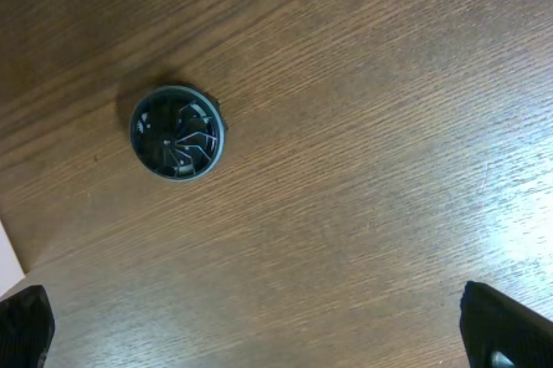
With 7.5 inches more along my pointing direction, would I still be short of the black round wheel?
No
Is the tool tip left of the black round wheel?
No
